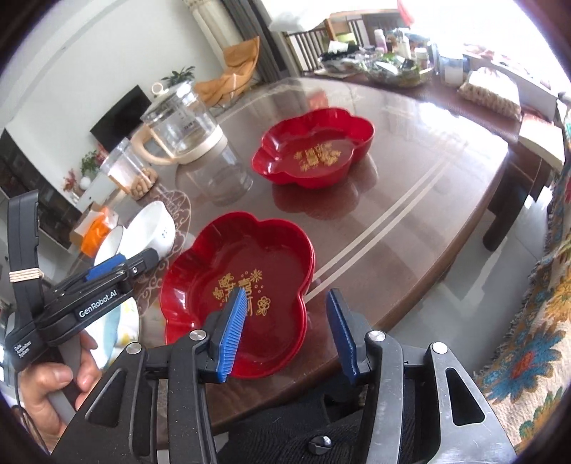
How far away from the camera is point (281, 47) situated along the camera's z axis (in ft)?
5.711

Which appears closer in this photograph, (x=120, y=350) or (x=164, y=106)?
(x=120, y=350)

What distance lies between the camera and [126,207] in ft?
1.771

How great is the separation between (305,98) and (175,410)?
585 millimetres

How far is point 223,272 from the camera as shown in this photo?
0.253m

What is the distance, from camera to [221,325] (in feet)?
0.285

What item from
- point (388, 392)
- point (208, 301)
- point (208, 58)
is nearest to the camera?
point (388, 392)

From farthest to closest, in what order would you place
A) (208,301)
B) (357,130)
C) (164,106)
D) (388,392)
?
(164,106) → (357,130) → (208,301) → (388,392)

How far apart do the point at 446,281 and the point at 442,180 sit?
0.537 meters

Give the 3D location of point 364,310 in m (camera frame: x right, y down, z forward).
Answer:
(0.075, 0.067, 0.182)

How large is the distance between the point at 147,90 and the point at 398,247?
307.3 centimetres

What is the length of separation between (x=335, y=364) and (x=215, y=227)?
0.194 meters

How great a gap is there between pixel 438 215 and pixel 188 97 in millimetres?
520

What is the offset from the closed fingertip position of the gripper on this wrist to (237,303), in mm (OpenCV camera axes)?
(-24, -3, -22)

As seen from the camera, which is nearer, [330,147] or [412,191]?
[412,191]

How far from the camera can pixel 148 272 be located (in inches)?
12.93

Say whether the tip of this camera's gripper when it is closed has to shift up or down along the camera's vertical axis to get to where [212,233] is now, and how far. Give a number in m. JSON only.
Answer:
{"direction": "up", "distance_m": 0.040}

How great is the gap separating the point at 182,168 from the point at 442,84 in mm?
820

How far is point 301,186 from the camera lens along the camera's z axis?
29.7 cm

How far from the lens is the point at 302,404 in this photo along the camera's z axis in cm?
15.9

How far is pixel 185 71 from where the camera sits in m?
1.986

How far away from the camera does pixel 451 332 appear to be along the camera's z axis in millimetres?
486

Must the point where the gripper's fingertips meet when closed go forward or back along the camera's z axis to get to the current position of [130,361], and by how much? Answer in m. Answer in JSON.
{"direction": "back", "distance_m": 0.073}

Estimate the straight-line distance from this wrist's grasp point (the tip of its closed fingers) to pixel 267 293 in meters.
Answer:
0.094

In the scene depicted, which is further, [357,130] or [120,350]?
[357,130]

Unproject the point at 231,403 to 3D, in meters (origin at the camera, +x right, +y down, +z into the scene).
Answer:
(-0.052, 0.170, 0.171)

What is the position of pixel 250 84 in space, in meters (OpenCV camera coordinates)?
(-0.385, -1.853, 2.214)
